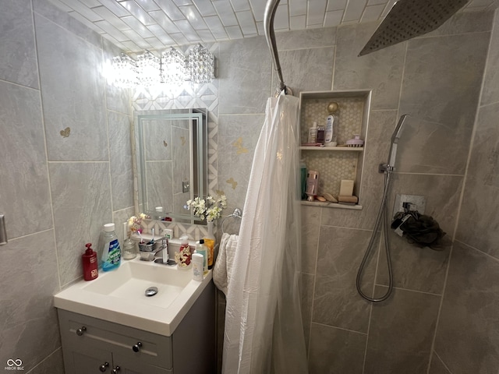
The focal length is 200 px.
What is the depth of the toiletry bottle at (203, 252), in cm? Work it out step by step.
Edges: (196, 243), (208, 270)
Actual size: about 17.2 cm
Apparent size = sqrt((208 - 196)^2 + (270 - 243)^2) = 30 px
Distance from the camera = focal length * actual size / apparent size = 200 * 17.2 / 30 = 114.7 cm
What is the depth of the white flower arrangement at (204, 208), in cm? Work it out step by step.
Edges: (187, 208), (226, 203)
Actual size: about 24.9 cm
Apparent size = sqrt((226 - 187)^2 + (208 - 203)^2) = 39 px
Distance from the camera = focal length * actual size / apparent size = 200 * 24.9 / 39 = 127.7 cm
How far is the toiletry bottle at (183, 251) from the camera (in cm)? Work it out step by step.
Edges: (184, 234), (182, 268)
Actual size: about 19.9 cm
Apparent size = sqrt((184 - 182)^2 + (268 - 234)^2) = 34 px
Distance from the camera = focal length * actual size / apparent size = 200 * 19.9 / 34 = 117.1 cm
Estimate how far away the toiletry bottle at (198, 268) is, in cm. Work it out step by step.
Edges: (197, 253), (198, 281)
Actual size: about 15.6 cm
Apparent size = sqrt((198 - 197)^2 + (281 - 253)^2) = 28 px
Distance from the camera = focal length * actual size / apparent size = 200 * 15.6 / 28 = 111.4 cm
